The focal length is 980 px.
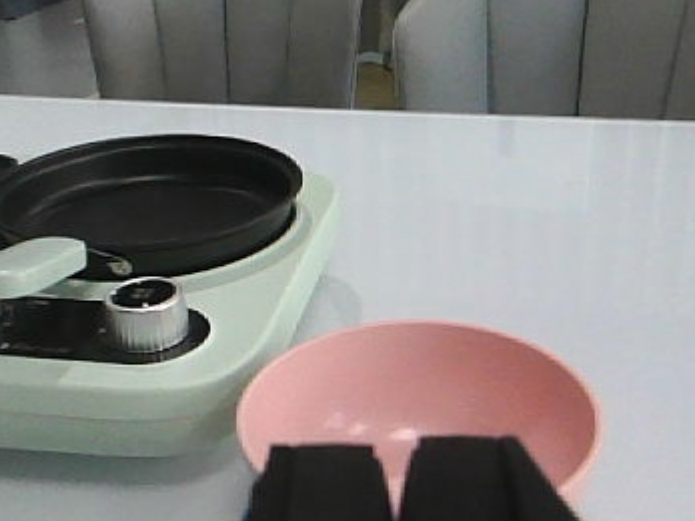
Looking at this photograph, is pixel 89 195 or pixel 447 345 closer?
pixel 447 345

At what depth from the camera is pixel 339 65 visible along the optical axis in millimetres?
1731

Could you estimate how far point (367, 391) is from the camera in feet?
1.350

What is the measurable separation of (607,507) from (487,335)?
83mm

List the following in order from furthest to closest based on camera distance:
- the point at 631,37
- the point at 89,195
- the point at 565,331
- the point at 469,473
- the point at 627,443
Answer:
the point at 631,37, the point at 89,195, the point at 565,331, the point at 627,443, the point at 469,473

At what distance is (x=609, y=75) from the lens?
51.21 inches

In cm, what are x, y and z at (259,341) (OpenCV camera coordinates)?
(-3.7, 3.4, 41.2)

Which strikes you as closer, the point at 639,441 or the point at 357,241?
the point at 639,441

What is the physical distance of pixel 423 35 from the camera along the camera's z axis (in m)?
1.270

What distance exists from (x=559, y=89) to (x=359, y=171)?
25.64 inches

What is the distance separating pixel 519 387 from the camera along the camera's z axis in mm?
399

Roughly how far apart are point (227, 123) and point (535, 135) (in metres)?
0.274

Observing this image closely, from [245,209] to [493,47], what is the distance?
33.49 inches

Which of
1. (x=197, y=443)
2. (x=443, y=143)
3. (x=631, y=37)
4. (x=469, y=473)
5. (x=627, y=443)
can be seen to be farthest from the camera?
(x=631, y=37)

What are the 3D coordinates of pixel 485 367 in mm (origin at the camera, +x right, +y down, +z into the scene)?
(58, 45, 409)

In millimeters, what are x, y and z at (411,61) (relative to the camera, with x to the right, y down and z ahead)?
(83, -258, 1269)

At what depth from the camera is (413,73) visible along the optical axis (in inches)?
50.08

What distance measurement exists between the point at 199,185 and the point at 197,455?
19.8cm

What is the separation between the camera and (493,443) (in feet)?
0.366

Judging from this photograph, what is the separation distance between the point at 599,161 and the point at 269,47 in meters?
1.130

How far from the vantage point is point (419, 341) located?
0.416 metres

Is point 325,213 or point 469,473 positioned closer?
point 469,473

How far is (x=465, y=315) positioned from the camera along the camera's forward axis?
550 mm
